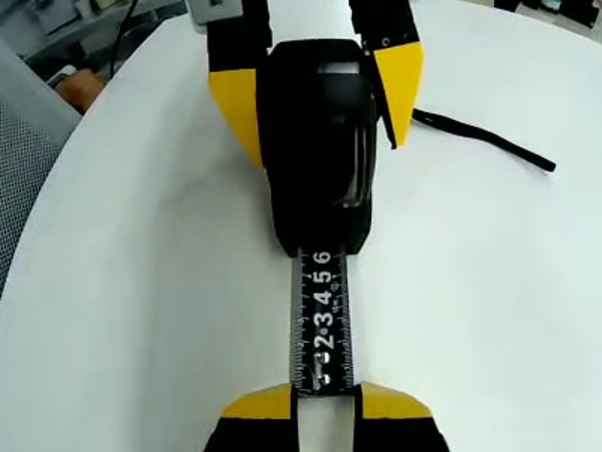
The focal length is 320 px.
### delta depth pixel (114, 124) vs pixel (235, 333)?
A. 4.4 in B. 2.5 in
A

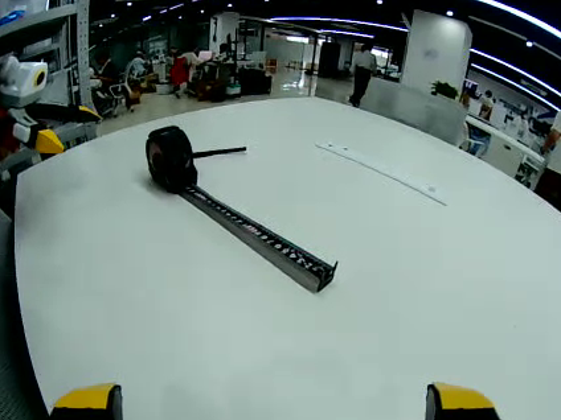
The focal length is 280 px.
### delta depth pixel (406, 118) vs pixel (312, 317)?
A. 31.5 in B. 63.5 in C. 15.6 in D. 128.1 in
A

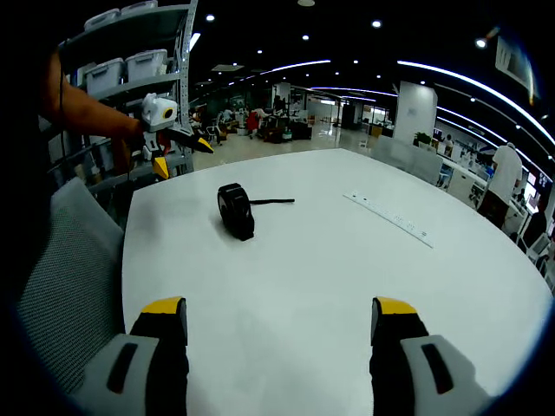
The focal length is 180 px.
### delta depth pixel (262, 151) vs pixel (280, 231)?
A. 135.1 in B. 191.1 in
A

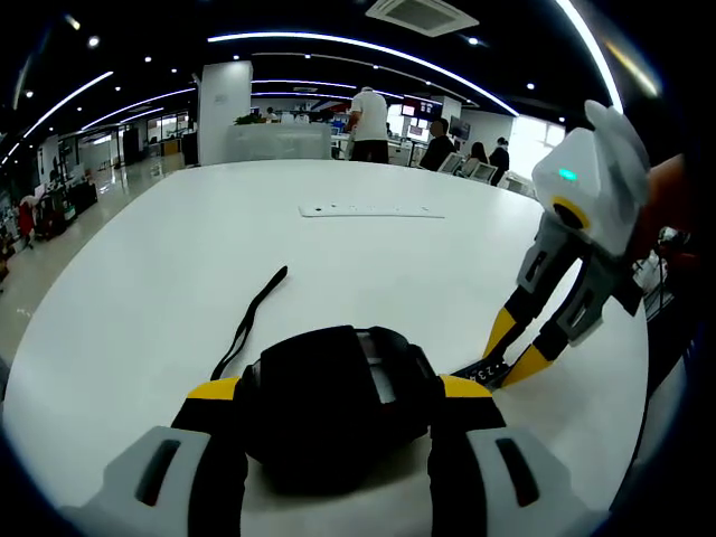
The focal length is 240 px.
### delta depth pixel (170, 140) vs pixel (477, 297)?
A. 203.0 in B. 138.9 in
B

